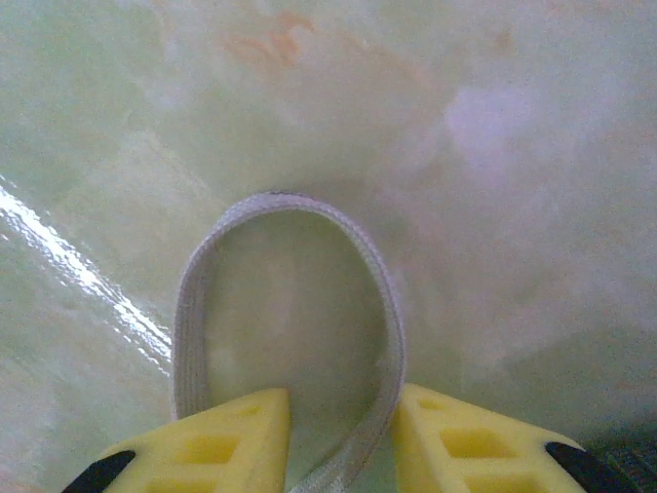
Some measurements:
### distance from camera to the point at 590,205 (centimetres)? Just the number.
8.0

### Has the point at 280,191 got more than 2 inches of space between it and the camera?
Yes

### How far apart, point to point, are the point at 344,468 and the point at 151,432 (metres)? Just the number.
0.048

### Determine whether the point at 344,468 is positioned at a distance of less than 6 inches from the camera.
Yes

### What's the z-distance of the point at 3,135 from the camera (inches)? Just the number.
2.9

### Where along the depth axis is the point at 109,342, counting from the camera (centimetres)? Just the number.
8.8

